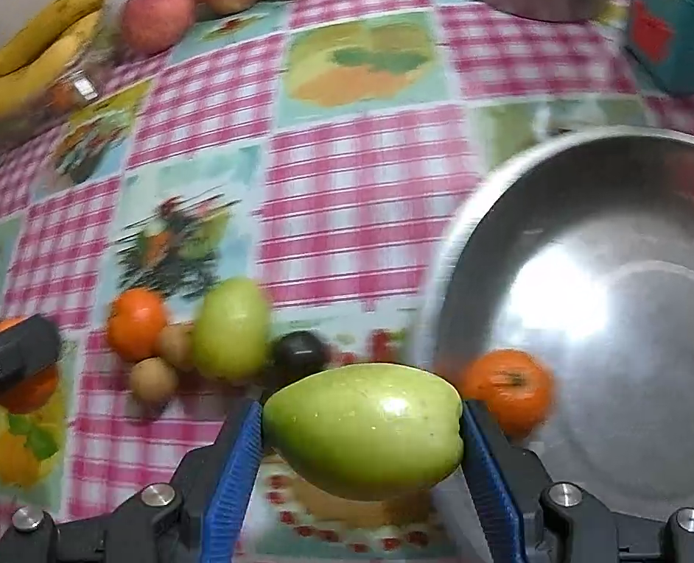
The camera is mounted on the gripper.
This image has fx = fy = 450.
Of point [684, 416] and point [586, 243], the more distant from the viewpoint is point [586, 243].
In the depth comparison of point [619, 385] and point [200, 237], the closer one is point [619, 385].
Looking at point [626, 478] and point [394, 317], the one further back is point [394, 317].
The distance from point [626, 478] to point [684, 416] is 1.6 in.
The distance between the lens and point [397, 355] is 8.0 in.
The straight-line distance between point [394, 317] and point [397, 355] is 0.7 in.
